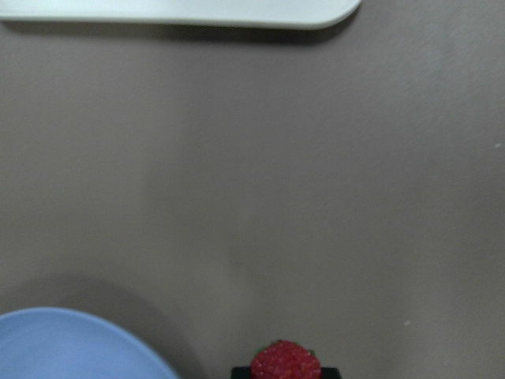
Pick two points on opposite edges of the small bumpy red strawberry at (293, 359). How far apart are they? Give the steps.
True span ≈ 2.7 cm
Edges: (252, 359), (318, 359)
Apparent span = 318 - 252 = 66 px
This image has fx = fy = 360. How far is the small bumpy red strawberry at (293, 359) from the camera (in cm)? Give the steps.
Depth = focal length * true span / apparent span = 360 * 2.7 / 66 = 14.7 cm
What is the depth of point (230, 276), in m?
0.231
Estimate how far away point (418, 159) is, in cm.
21.5
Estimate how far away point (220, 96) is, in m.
0.240
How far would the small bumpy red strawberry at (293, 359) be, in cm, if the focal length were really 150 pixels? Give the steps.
Depth = focal length * true span / apparent span = 150 * 2.7 / 66 = 6.1 cm
